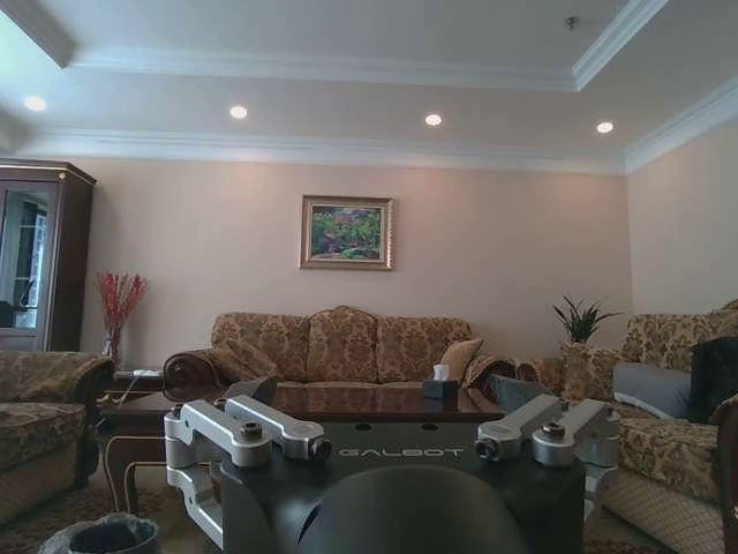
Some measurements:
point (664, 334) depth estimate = 2.44 m
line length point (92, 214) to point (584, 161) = 4.29 m
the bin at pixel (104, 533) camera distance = 1.20 m
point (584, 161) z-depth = 4.05 m
